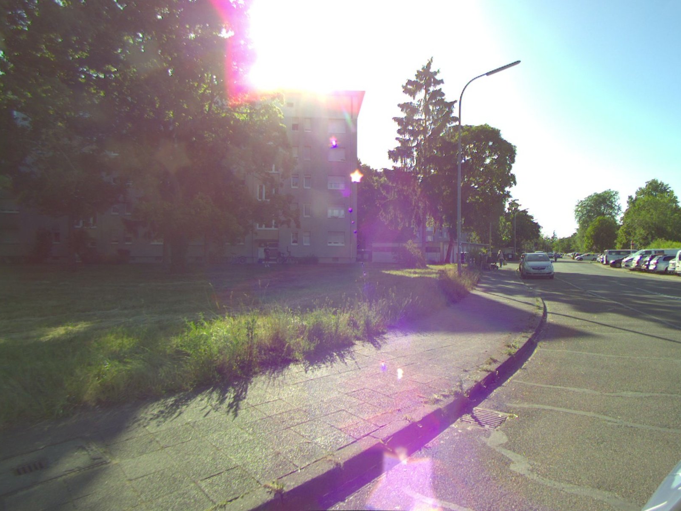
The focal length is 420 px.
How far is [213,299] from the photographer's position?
1114cm

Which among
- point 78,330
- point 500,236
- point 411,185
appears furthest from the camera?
point 500,236

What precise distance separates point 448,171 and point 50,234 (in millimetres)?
36068

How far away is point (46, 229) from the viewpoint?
39.7 metres

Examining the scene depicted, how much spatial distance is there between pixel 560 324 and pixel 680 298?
7625mm

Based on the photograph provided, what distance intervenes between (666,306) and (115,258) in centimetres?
3668

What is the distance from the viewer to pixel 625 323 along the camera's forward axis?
29.3 ft

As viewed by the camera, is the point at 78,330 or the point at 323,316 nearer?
the point at 78,330

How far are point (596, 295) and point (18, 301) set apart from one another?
1722cm

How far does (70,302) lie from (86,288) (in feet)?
20.3

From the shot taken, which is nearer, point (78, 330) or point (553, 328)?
point (78, 330)

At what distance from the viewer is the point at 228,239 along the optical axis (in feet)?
116

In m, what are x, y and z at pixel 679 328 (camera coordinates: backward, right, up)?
(-8.12, 6.73, -1.40)

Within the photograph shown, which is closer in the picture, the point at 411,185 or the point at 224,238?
the point at 411,185

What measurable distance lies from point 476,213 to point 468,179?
364 cm

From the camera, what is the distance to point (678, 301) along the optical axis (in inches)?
492

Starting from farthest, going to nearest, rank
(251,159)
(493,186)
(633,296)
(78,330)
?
1. (493,186)
2. (251,159)
3. (633,296)
4. (78,330)

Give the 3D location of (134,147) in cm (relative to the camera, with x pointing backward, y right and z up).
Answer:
(-2320, -1105, 559)

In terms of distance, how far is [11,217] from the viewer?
39565mm

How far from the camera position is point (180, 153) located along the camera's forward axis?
22457mm

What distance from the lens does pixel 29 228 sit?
3962cm

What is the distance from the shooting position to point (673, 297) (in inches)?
538

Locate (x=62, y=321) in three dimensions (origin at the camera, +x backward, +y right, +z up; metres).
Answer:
(-7.23, -4.60, -1.05)
